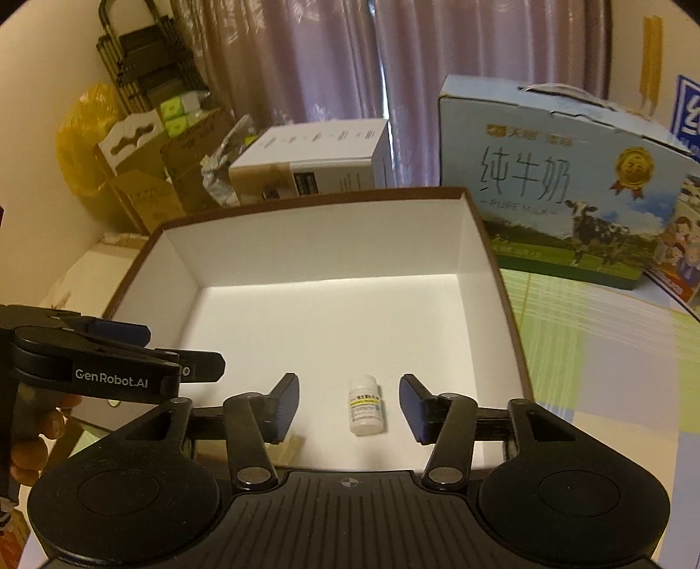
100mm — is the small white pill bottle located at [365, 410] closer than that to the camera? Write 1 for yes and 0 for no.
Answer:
0
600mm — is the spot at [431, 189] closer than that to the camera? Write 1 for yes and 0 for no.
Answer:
1
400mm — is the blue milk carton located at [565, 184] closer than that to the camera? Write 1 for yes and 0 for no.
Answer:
1
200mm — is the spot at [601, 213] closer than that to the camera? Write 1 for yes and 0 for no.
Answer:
0
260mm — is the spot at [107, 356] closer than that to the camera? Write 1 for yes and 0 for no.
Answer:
1
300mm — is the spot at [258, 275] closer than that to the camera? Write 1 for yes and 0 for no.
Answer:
0
